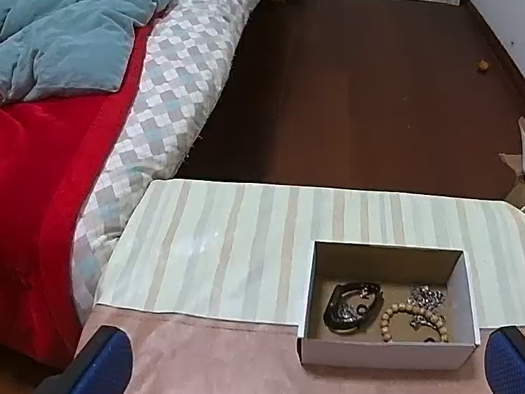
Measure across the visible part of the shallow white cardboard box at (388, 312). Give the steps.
True span ≈ 13.8 cm
Opposite edges: (386, 369), (392, 246)
Span in pixels = sqrt((392 - 386)^2 + (369 - 246)^2) = 123 px
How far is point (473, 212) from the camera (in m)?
0.603
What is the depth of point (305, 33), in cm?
197.0
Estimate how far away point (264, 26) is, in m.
2.025
